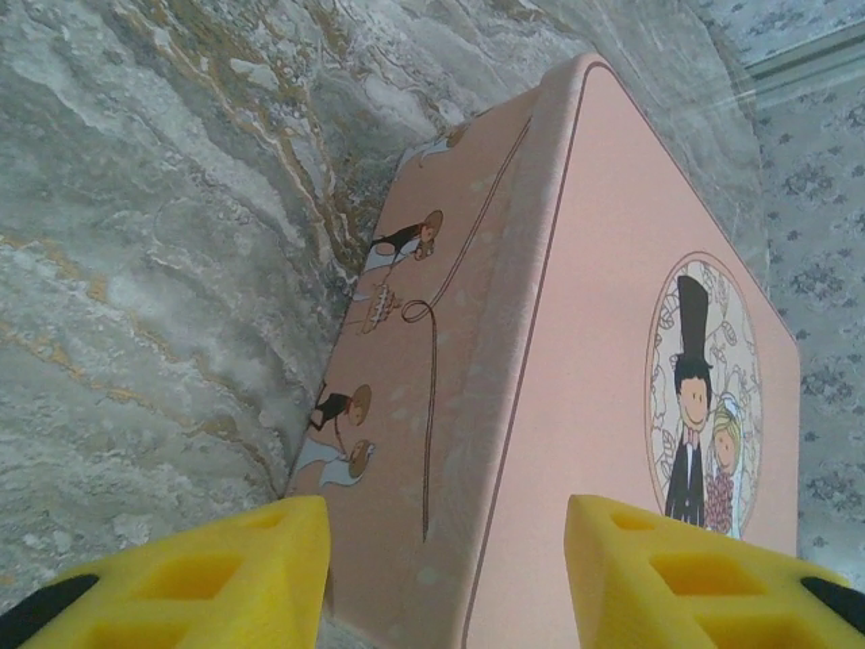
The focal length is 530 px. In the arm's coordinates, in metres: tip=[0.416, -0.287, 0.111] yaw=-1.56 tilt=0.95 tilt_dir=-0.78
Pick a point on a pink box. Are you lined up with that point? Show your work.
Pink box: pixel (595, 271)
Spot straight below the gripper: (228, 477)
Error right in the image ≈ 0.062 m
Error up in the image ≈ 0.058 m
Image right, in the arm's axes = (cos(yaw), sin(yaw)) = (cos(-1.56), sin(-1.56)) = (0.011, -1.000)
Image up, in the arm's axes = (-sin(yaw), cos(yaw)) = (1.000, 0.011)
Move = error right × image right + error up × image up = 0.062 × (0.011, -1.000) + 0.058 × (1.000, 0.011) = (0.059, -0.061) m
Target = tip + move = (0.416, -0.287) + (0.059, -0.061) = (0.475, -0.348) m
Distance to move = √(0.059² + (-0.061)²) = 0.085 m
Lined up (within 0.02 m)? 0.085 ≥ 0.02, so no
